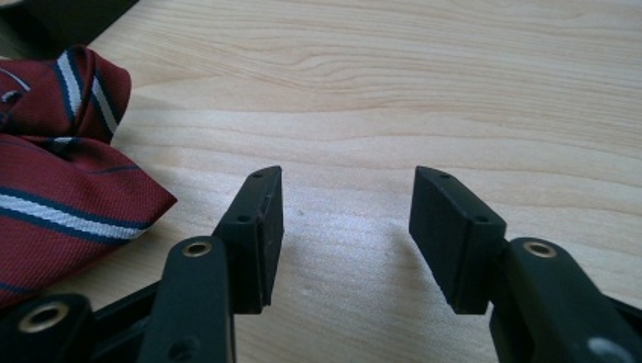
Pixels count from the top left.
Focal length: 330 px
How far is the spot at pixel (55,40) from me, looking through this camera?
Roughly 15.9 cm.
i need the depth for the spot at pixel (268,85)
15.6 cm or so.
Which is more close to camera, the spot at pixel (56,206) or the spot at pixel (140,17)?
Going with the spot at pixel (56,206).
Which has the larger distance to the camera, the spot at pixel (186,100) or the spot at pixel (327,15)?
The spot at pixel (327,15), I'd say.
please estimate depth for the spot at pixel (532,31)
Around 17.3 cm.
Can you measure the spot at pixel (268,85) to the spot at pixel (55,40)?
Approximately 10.7 cm.
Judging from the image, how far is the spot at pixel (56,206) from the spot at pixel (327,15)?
Straight line: 15.8 cm.
